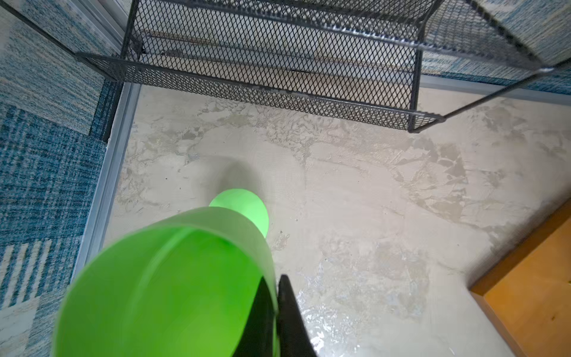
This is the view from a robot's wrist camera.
I'd like to know the distance between point (348, 264) and point (420, 104). Answer in meters.
Answer:
0.241 metres
what is distance of point (420, 104) to the camera
Answer in meters.
Answer:
0.296 metres
How far back from the lens is point (111, 141), in meters?
Answer:
0.325 metres
